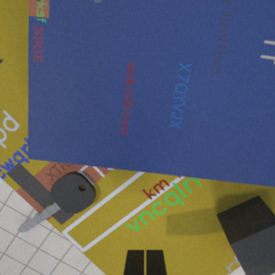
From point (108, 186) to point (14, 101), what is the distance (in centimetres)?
6.5

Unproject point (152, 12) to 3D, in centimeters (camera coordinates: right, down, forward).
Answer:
(0.5, -4.6, 10.1)

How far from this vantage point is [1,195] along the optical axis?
0.509 ft

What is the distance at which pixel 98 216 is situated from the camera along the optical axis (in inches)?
6.16

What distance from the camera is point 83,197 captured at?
0.150 m

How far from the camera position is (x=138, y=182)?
0.492ft

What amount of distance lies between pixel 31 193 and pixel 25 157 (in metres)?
0.021

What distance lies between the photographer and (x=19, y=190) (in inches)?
6.02

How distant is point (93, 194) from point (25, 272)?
0.234 feet

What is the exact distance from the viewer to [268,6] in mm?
99

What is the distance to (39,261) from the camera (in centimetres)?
16.7

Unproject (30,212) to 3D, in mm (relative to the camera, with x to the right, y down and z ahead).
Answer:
(-61, 43, 158)

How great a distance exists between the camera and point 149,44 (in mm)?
105

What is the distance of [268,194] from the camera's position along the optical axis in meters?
0.150

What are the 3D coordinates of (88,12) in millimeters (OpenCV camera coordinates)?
(-18, -46, 102)

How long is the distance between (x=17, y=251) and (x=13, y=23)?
5.02 inches
